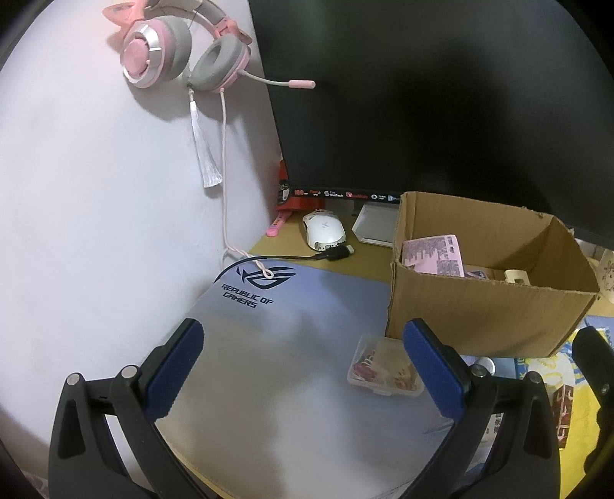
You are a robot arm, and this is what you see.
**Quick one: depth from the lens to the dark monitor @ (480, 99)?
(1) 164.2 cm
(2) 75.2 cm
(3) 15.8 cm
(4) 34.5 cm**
(3) 15.8 cm

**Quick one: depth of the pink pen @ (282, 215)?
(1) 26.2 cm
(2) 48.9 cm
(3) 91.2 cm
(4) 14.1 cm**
(2) 48.9 cm

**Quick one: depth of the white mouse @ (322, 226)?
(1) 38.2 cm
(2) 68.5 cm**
(1) 38.2 cm

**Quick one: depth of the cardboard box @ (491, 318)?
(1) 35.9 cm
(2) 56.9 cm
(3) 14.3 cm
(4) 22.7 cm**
(3) 14.3 cm

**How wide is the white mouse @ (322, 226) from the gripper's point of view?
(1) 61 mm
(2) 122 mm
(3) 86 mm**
(1) 61 mm

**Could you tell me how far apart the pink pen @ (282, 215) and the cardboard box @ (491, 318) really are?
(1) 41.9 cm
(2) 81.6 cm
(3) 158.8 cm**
(1) 41.9 cm

